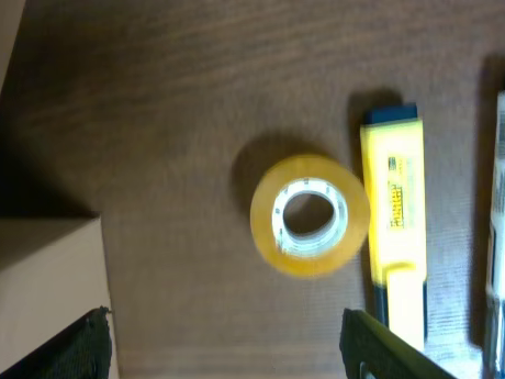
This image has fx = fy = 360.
1. Check whether the end effector's approach axis comes within 20 millimetres of the tape roll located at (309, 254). True or false?
false
2. How much more forward travel do the fingers need to be level with the tape roll?
approximately 71 millimetres
